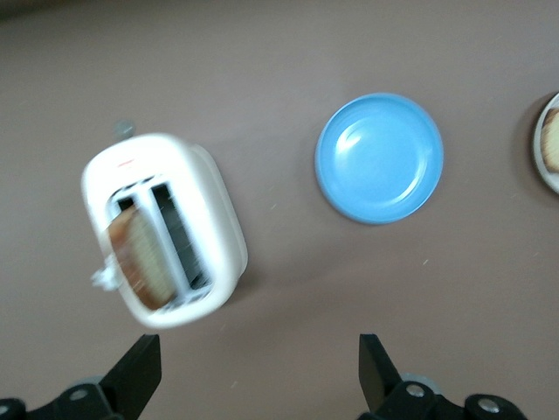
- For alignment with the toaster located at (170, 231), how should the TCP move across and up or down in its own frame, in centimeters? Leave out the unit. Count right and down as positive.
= [-12.0, -2.1]
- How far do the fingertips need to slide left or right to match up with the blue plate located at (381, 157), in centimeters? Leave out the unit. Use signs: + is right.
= +16.7
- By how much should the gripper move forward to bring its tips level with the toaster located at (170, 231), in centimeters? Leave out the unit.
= 23.3
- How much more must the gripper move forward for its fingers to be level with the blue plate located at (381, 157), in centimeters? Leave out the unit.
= 38.7
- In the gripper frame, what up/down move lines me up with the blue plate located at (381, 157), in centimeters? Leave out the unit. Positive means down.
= -11.9
